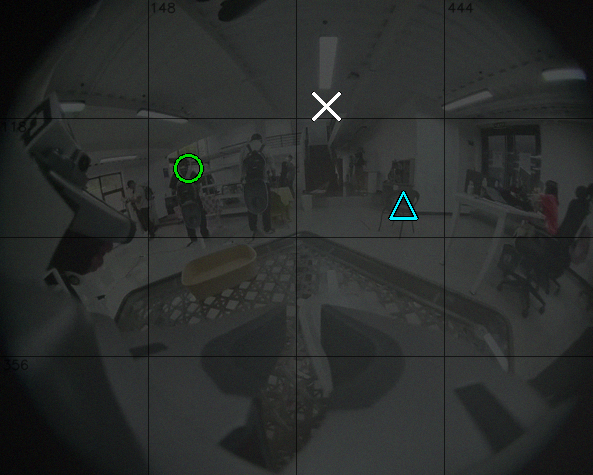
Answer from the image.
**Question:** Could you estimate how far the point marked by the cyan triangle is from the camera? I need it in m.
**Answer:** 1.94

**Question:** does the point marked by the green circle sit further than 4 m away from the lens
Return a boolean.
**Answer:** false

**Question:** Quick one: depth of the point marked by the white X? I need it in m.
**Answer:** 2.85

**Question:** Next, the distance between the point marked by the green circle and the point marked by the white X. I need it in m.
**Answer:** 3.54

